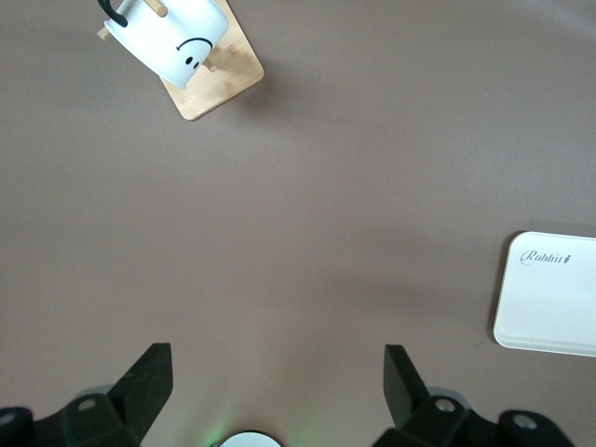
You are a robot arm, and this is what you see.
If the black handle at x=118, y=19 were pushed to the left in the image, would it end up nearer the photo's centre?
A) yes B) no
B
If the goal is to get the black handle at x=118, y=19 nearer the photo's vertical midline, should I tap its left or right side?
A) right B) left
B
